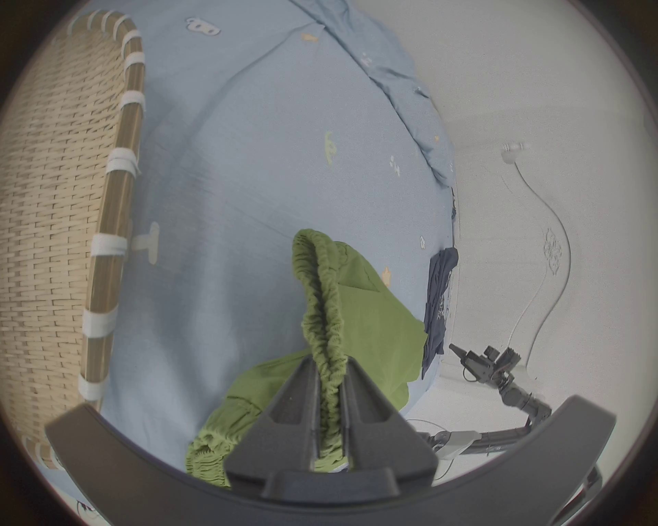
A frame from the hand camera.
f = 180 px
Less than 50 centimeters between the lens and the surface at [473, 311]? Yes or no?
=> no
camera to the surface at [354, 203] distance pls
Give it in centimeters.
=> 24.1 centimeters
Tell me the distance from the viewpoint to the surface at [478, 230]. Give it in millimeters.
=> 780 millimeters
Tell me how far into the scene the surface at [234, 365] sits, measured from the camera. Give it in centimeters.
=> 12.9 centimeters
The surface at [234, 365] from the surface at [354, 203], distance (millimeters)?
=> 236 millimeters
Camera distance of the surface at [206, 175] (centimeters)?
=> 11.2 centimeters
